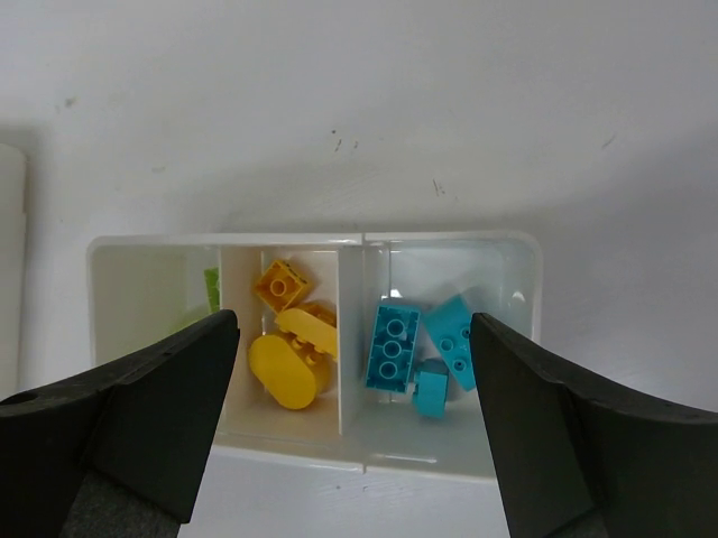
- Need the closer of pixel (339, 460) and pixel (571, 102) to the camera.
- Pixel (339, 460)
- From where this photo was taken, how far away is pixel (381, 209)? No need to be exact. Spell it out.
- Thirty-five centimetres
- Which would the camera see as farther away: pixel (642, 291) or pixel (210, 442)?
- Pixel (642, 291)
